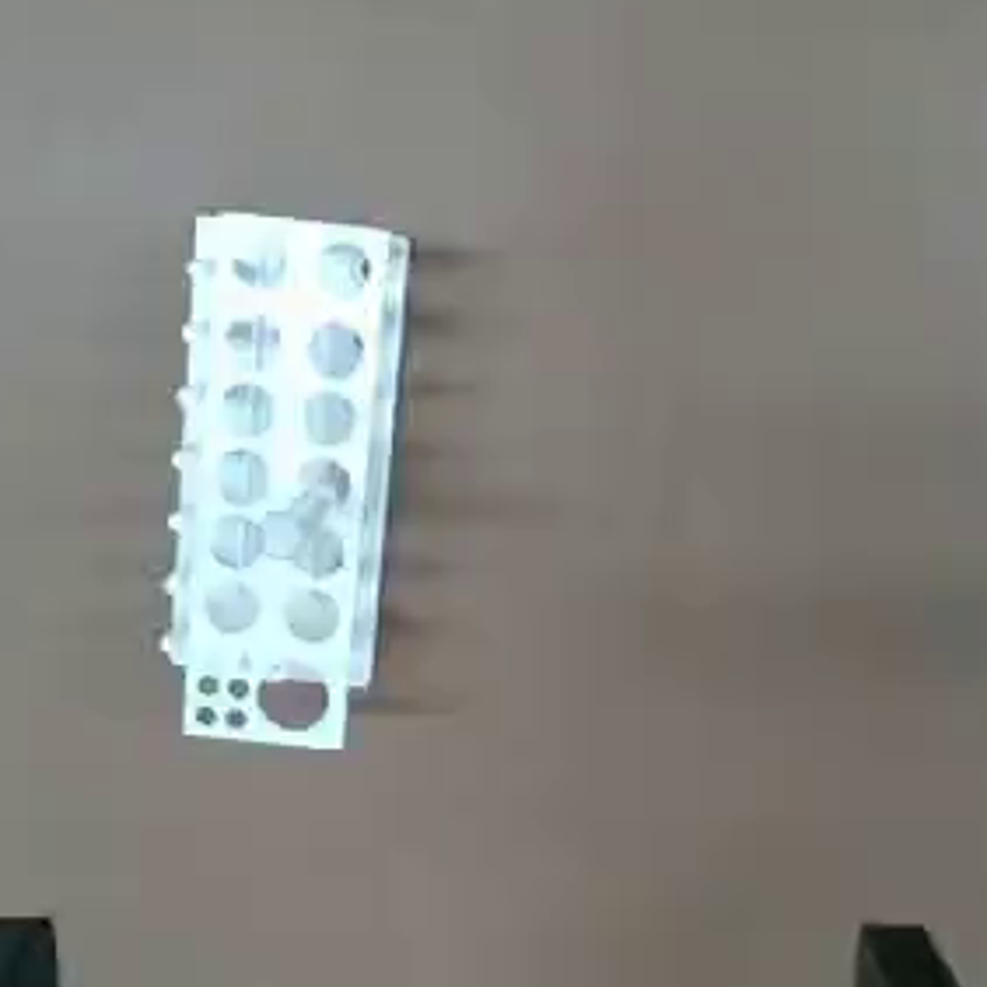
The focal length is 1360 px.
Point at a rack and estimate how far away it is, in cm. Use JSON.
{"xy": [292, 488], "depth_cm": 56.6}
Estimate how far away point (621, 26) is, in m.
0.628
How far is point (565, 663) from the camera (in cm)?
67.8
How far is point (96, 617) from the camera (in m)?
0.675
